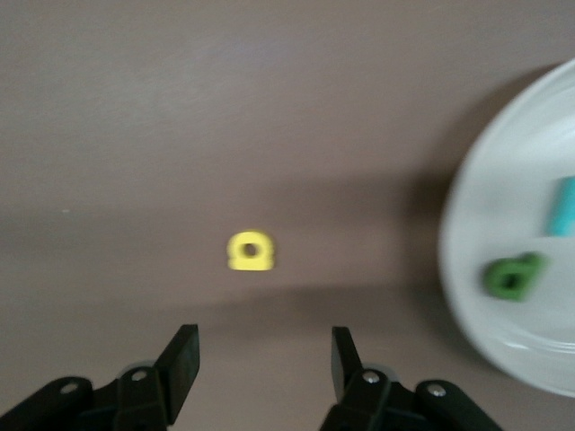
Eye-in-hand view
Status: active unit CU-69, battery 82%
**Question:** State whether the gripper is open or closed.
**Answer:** The gripper is open.

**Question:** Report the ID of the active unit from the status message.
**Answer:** CU-69

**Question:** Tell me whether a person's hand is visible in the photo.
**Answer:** No, none is visible.

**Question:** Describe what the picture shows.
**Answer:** Two black gripper fingers reach in over a brownish surface with a small yellow piece that has a hole in it, beside a white round dish holding a green piece and a blue one.

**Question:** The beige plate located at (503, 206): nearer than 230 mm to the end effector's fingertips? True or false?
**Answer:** true

